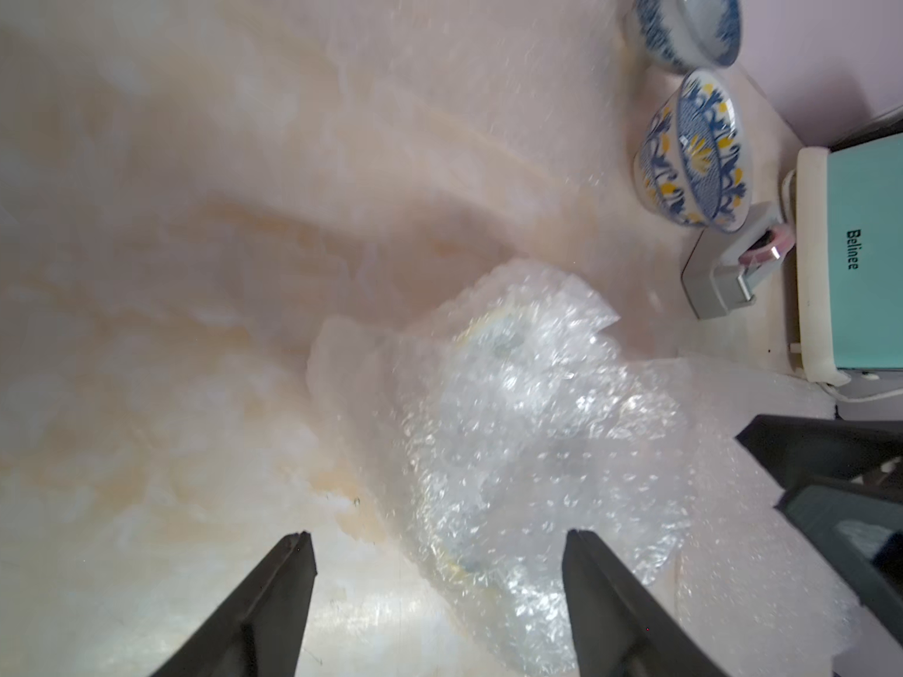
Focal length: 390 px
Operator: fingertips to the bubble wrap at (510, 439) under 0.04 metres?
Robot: nope
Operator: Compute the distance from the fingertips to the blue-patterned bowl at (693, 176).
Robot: 0.302 metres
